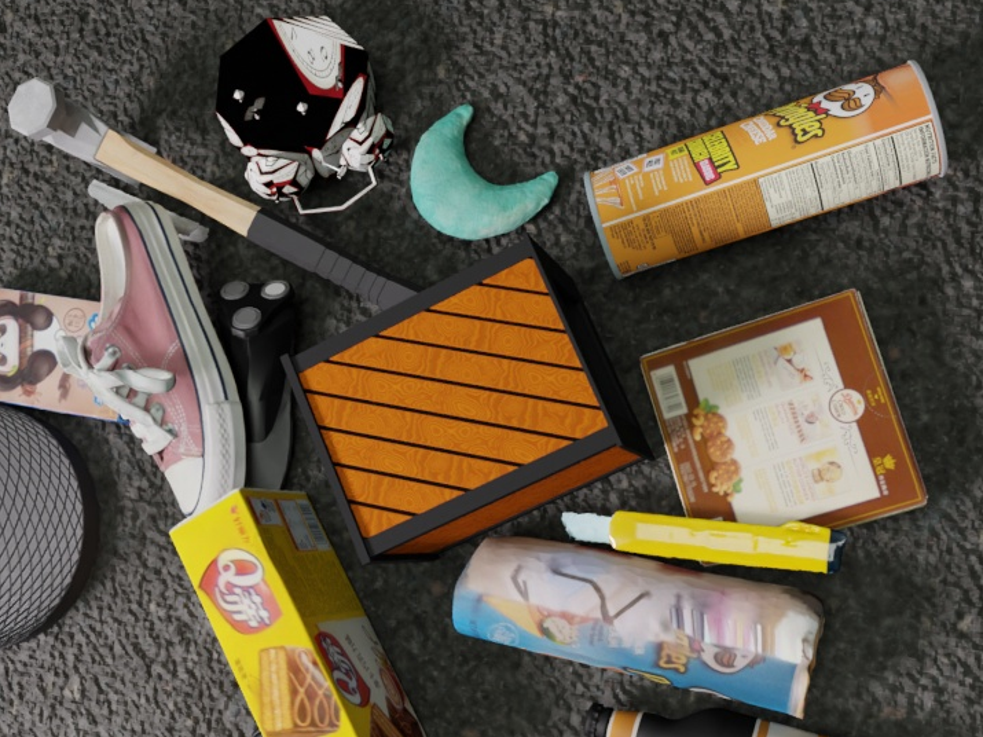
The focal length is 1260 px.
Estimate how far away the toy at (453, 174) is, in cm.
89.3
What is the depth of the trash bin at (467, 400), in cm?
81.7
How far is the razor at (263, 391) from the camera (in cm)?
91.1
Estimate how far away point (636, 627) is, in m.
0.769
